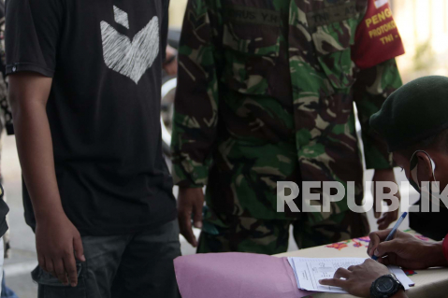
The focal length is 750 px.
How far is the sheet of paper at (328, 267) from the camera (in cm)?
208.4
